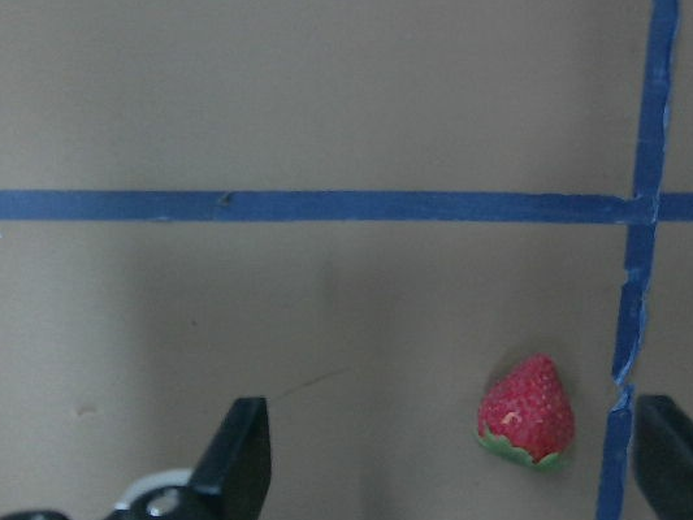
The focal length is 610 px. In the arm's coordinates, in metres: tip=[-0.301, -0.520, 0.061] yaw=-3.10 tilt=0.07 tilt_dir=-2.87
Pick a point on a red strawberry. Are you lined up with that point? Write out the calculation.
Red strawberry: at (527, 417)
Where the gripper would land: (432, 350)
Offset right in the picture ≈ 0.027 m
Offset up in the picture ≈ -0.015 m
Picture right, in the arm's axes = (cos(yaw), sin(yaw)) = (cos(-3.10), sin(-3.10)) = (-0.999, -0.042)
Picture up, in the arm's axes = (-sin(yaw), cos(yaw)) = (0.042, -0.999)
Move = offset right × picture right + offset up × picture up = 0.027 × (-0.999, -0.042) + (-0.015) × (0.042, -0.999) = (-0.028, 0.014) m
Goal = tip + move = (-0.301, -0.520) + (-0.028, 0.014) = (-0.329, -0.506) m
Distance to move = √((-0.028)² + 0.014²) = 0.031 m
Lined up (within 0.02 m)? 0.031 ≥ 0.02, so no
